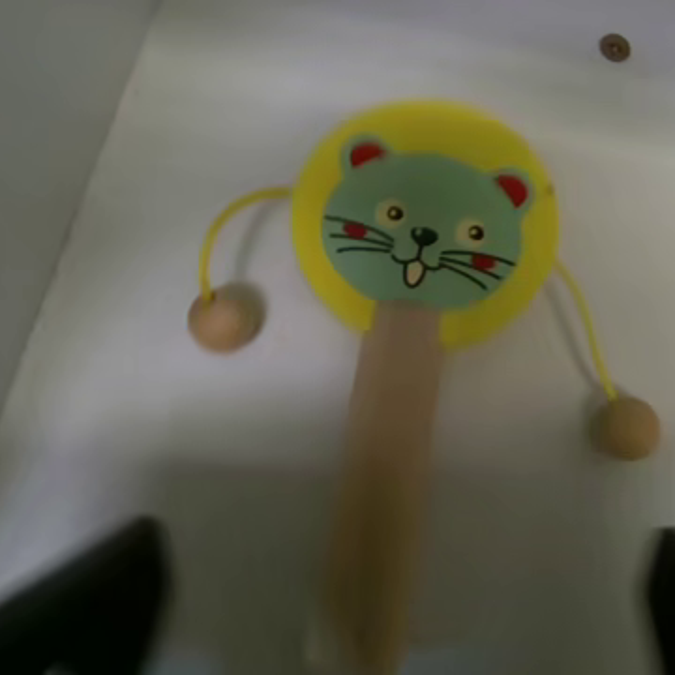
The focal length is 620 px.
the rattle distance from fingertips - 2.6 inches.
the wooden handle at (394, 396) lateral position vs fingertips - Left: 0.1 inches.
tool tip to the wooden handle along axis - 0.8 inches.
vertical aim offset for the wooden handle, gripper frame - Up: 0.5 inches.
